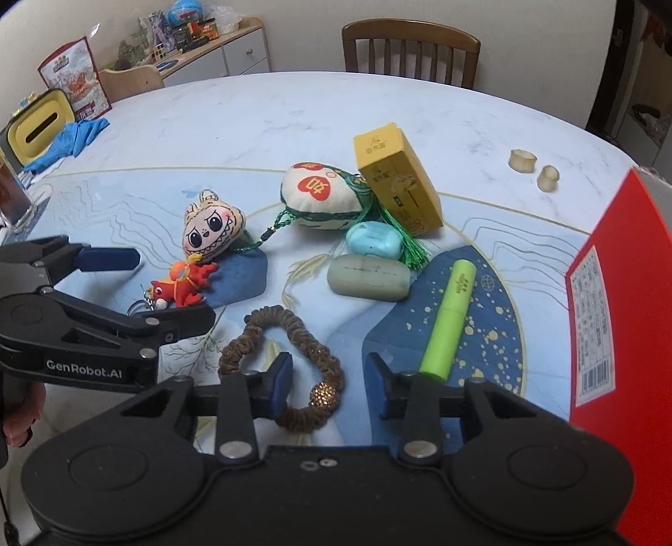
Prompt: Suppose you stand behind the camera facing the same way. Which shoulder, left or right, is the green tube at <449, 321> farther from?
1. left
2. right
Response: 1. left

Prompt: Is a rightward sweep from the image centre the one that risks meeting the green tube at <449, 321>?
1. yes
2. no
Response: 1. yes

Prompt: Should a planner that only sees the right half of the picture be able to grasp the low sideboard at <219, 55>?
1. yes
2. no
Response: 2. no

